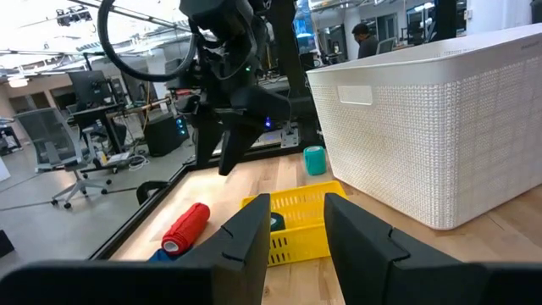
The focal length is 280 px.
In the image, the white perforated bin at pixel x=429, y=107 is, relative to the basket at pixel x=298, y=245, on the right.
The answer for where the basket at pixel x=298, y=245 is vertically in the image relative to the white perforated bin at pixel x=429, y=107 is down.
